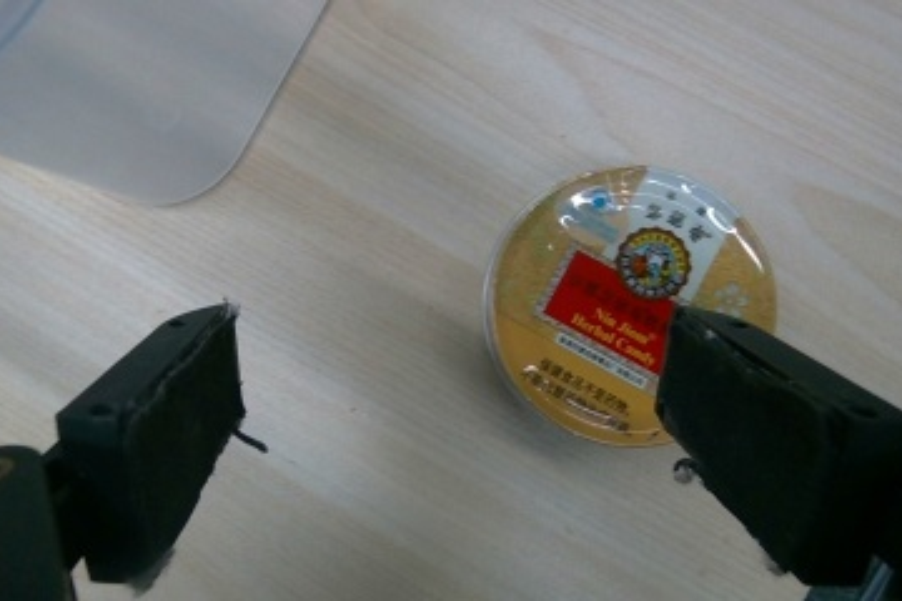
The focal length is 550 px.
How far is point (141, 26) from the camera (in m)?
0.164
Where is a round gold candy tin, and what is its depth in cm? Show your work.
Location: (630, 244)
Opposite edges: (529, 399), (715, 195)
Size in pixels = √((715 - 529)² + (399 - 195)²) = 276 px
Actual size ≈ 6.8 cm
Distance from the camera = focal length × actual size / size in pixels = 550 × 6.8 / 276 = 13.6 cm
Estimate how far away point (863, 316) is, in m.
0.155
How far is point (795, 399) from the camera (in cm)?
6.7
